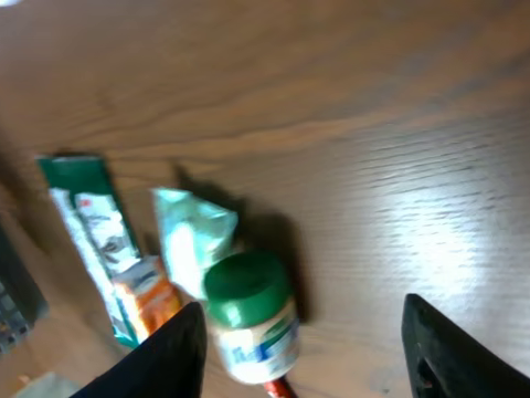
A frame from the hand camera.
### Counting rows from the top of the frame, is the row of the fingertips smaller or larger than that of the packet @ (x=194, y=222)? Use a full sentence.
The row number is larger for the fingertips.

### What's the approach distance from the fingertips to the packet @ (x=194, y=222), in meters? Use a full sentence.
Along the gripper's pointing direction, the packet @ (x=194, y=222) lies ahead of the fingertips by 0.183 m.

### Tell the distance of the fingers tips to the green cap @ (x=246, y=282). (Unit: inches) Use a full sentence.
The gap from the gripper tips to the green cap @ (x=246, y=282) is around 6.9 in.

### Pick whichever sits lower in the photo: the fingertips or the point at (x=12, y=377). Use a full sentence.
The point at (x=12, y=377) is lower in the photo.

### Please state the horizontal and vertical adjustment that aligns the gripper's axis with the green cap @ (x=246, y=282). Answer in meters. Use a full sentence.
It's 0.037 m to the left and 0.095 m down in the gripper's frame.

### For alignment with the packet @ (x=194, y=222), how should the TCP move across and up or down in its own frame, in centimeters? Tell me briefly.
Shift 8.3 cm to the left and 6.8 cm down.

